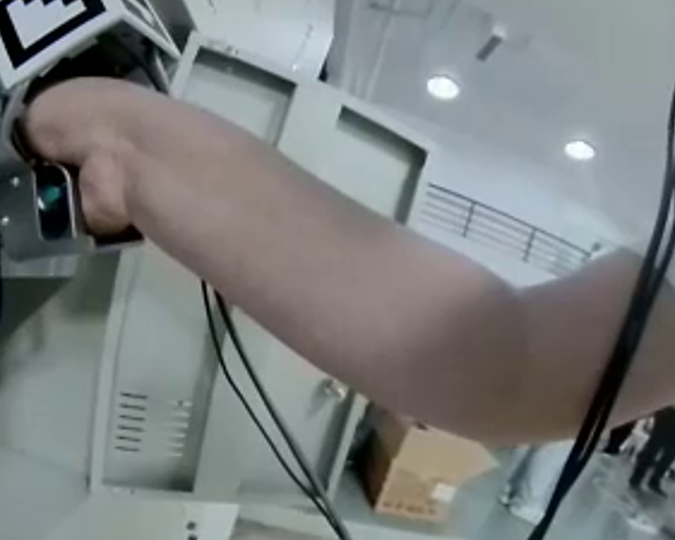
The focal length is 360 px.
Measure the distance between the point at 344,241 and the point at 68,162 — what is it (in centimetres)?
15.2

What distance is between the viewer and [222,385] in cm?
31.3

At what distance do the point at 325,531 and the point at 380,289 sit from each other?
152.8cm

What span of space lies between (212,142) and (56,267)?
0.647 ft

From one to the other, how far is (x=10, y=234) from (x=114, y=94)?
0.310 ft

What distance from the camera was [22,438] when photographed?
0.895ft

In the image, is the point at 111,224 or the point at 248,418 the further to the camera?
the point at 248,418

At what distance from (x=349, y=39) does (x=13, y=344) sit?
619.0cm

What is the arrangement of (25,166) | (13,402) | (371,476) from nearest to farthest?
(25,166)
(13,402)
(371,476)

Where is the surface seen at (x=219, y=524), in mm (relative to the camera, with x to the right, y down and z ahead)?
(-388, 802, 939)

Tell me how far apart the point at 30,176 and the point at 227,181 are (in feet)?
0.355

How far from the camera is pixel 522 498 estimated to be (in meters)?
1.713

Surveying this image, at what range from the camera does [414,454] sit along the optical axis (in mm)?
1446

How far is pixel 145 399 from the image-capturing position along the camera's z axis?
290 mm

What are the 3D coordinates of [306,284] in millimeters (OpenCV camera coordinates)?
(-15, 6, 172)

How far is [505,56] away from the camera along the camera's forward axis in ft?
14.855

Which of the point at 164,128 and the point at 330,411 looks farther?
the point at 330,411

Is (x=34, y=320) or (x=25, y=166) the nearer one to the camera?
(x=25, y=166)

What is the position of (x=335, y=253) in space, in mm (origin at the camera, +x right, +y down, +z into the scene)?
(-1, -8, 172)

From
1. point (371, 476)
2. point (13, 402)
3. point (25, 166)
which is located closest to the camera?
point (25, 166)

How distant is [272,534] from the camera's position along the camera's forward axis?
1.162 metres

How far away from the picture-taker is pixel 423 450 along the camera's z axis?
4.749ft

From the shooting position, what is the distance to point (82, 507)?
0.774 ft
